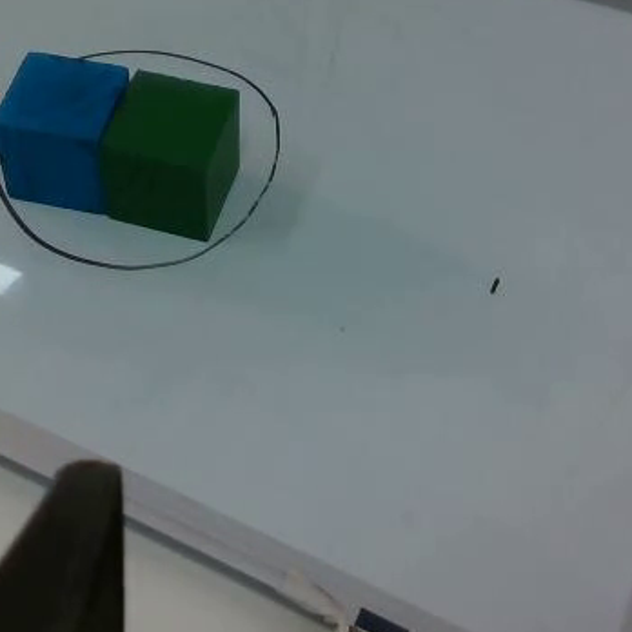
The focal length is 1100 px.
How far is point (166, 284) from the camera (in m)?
0.48
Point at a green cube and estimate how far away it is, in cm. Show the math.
Location: (169, 146)
Endpoints: (152, 228), (187, 80)
Span in pixels = √((187 − 152)² + (228 − 80)²) = 152 px
True span ≈ 6.8 cm
Distance = focal length × true span ÷ span in pixels = 1100 × 6.8 ÷ 152 = 49.2 cm
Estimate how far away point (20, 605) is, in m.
0.09
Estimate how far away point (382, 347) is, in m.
0.46
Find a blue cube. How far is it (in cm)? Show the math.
Location: (57, 108)
Endpoints: (42, 202), (68, 59)
Span in pixels = √((68 − 42)² + (202 − 59)²) = 145 px
True span ≈ 6.6 cm
Distance = focal length × true span ÷ span in pixels = 1100 × 6.6 ÷ 145 = 50.1 cm
